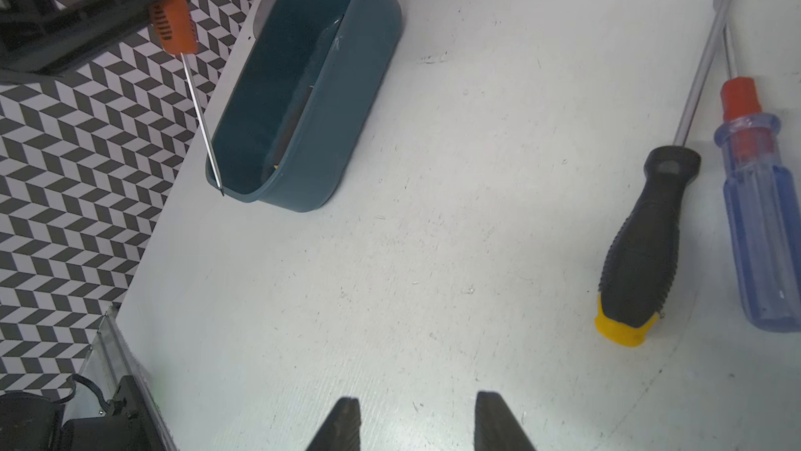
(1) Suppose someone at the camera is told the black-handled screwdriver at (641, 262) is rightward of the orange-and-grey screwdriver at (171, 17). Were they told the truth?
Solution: Yes.
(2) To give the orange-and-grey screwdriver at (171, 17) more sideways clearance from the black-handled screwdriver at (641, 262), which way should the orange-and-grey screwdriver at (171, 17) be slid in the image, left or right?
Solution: Left.
